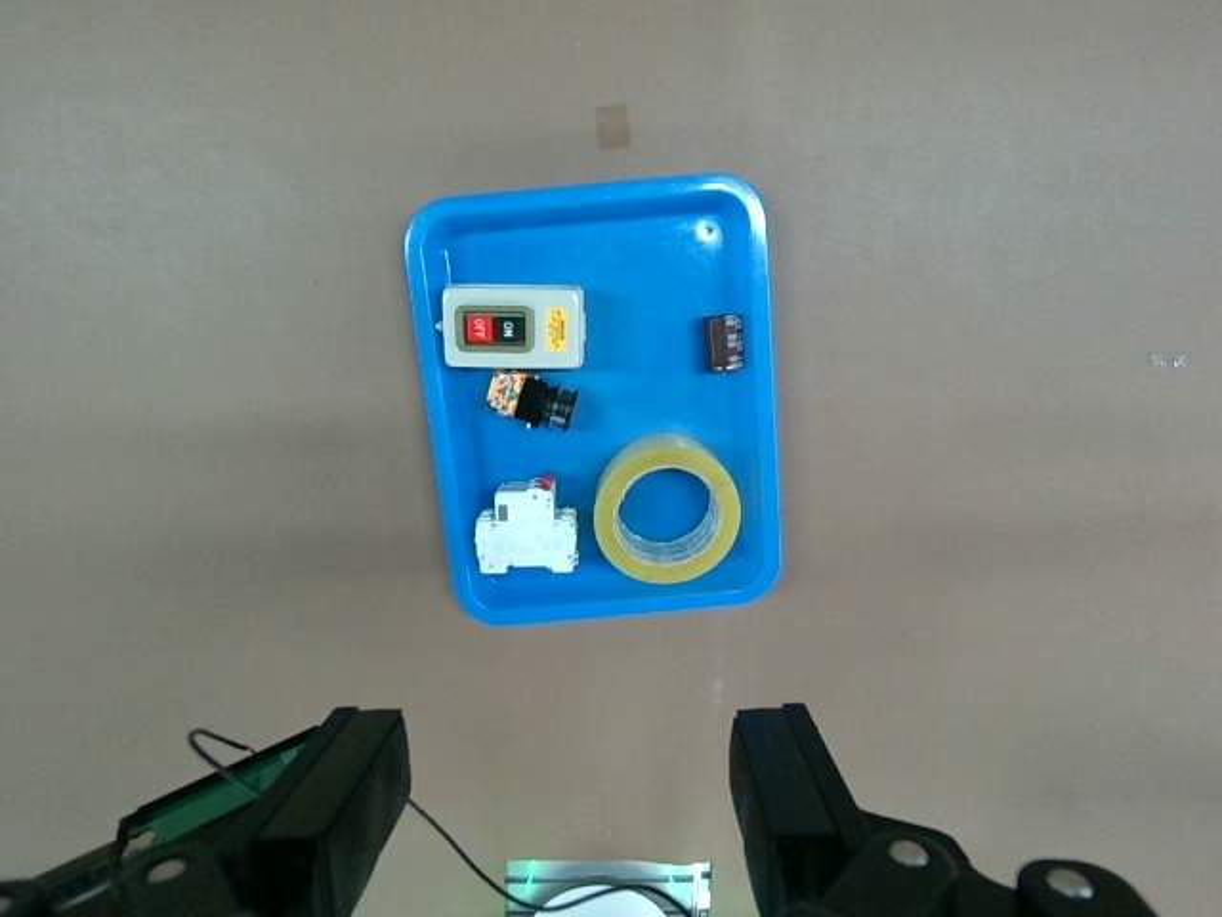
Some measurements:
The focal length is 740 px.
Should a claim that the yellow translucent tape roll takes up less space than the blue tray @ [663, 253] be corrected?
no
Would the yellow translucent tape roll overhang the gripper less than the blue tray @ [663, 253] does?
yes
